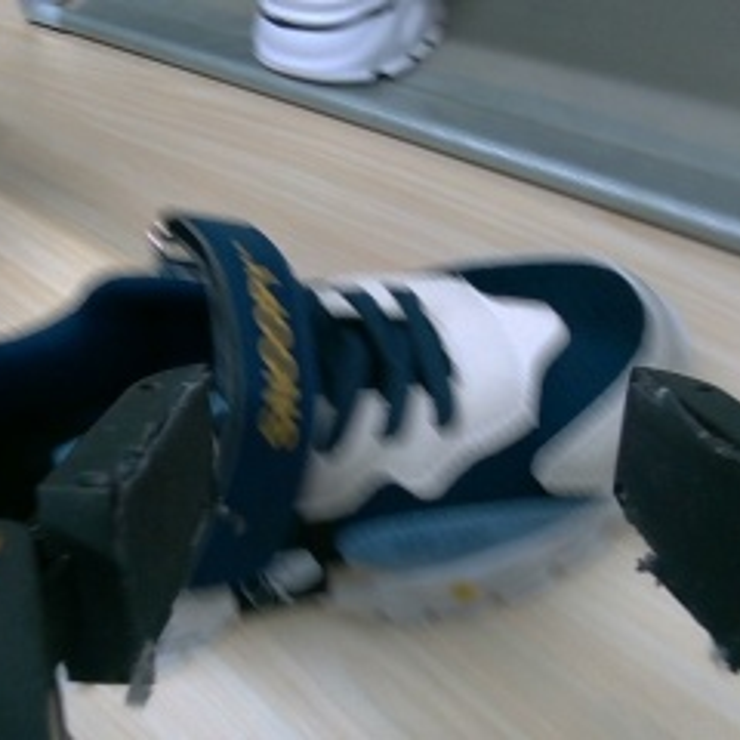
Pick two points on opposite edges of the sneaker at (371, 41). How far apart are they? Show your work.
True span ≈ 8.4 cm
Opposite edges: (254, 41), (439, 41)
Span in pixels = 439 - 254 = 185 px
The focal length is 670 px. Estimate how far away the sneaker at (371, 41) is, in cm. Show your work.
Depth = focal length * true span / span in pixels = 670 * 8.4 / 185 = 30.4 cm
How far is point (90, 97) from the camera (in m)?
0.343
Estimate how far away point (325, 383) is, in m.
0.153
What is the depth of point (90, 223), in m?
0.297
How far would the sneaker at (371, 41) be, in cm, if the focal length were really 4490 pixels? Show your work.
Depth = focal length * true span / span in pixels = 4490 * 8.4 / 185 = 203.9 cm
